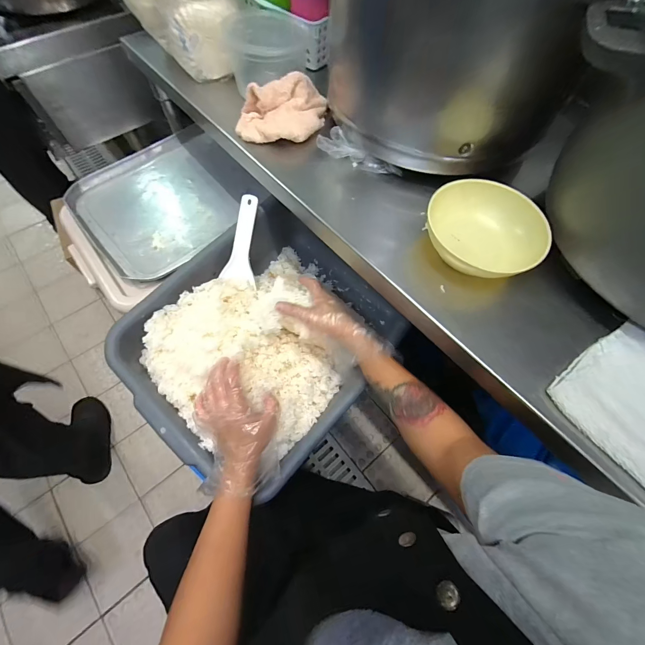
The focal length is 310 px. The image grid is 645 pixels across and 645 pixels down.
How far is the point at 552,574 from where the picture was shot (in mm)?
163

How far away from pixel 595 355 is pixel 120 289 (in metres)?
0.770

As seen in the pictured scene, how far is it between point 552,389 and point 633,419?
0.078m

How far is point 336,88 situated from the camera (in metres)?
0.472

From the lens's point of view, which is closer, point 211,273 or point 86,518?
point 211,273

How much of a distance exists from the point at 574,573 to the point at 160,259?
0.728 meters

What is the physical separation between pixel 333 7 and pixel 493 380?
0.528 metres

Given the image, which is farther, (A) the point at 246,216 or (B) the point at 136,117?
(B) the point at 136,117

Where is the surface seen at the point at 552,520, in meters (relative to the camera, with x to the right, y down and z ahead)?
(0.142, 0.122, 0.188)

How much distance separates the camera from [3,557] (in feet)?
2.404

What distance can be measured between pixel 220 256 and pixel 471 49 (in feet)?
1.576

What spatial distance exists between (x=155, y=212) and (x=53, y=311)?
3.405 feet

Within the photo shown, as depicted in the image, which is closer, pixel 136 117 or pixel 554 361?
pixel 554 361

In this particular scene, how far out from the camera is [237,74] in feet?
1.863

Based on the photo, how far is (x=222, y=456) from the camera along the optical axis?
44.1cm

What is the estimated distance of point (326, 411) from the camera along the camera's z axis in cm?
50.2

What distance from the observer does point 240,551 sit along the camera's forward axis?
35.9 cm

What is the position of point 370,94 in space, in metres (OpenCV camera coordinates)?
(0.070, -0.334, 0.448)

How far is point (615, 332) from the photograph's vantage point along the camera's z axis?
0.362 metres

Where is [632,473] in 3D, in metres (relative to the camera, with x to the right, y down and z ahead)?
(0.299, 0.146, 0.295)

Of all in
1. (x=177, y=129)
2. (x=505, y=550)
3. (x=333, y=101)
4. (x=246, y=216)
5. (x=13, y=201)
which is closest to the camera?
(x=505, y=550)

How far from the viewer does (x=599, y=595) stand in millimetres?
143

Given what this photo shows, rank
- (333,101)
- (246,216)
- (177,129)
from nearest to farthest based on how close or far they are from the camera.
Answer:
(333,101), (246,216), (177,129)
